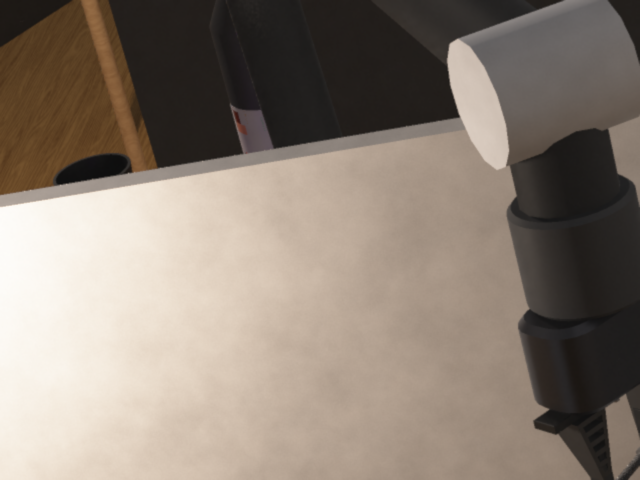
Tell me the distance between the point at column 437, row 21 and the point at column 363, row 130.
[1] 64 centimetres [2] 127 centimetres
2

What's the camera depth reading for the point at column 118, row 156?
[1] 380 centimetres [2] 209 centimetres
2

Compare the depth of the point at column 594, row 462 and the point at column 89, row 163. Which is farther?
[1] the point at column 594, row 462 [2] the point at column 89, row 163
2

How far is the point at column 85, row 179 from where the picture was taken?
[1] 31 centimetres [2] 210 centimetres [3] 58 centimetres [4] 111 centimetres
2

